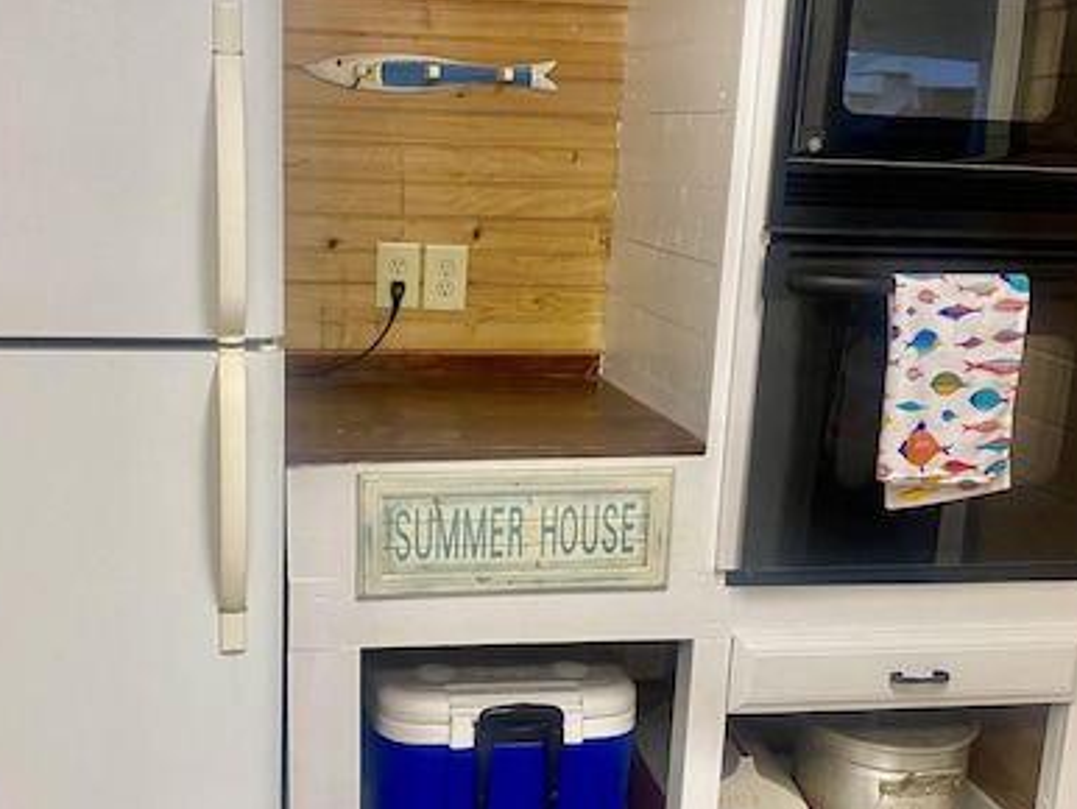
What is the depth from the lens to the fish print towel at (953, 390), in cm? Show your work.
Opposite edges: (961, 273), (944, 504)
Real size across the view ≈ 31.3 cm
Size in the image = √((961 − 944)² + (504 − 273)²) = 232 px
Focal length ≈ 1370 px
Depth = focal length × real size / size in the image = 1370 × 31.3 / 232 = 184.8 cm
